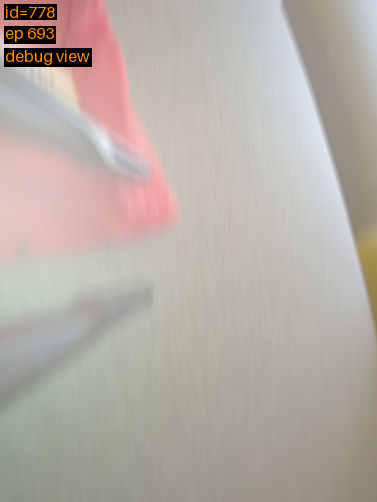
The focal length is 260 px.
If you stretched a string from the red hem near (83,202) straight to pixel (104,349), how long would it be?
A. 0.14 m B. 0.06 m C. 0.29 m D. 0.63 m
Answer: B. 0.06 m
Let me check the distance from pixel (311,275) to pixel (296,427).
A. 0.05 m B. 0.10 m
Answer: B. 0.10 m
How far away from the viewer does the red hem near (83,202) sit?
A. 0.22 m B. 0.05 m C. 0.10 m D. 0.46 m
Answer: C. 0.10 m
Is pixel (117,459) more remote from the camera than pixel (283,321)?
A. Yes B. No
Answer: B. No
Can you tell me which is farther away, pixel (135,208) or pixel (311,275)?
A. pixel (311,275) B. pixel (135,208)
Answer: A. pixel (311,275)
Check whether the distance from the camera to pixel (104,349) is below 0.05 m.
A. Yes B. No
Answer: B. No
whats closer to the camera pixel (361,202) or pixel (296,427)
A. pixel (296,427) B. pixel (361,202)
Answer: A. pixel (296,427)
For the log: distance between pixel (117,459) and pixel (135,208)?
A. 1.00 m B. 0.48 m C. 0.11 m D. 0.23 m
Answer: C. 0.11 m
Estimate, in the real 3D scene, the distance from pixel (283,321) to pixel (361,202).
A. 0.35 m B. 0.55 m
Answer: A. 0.35 m
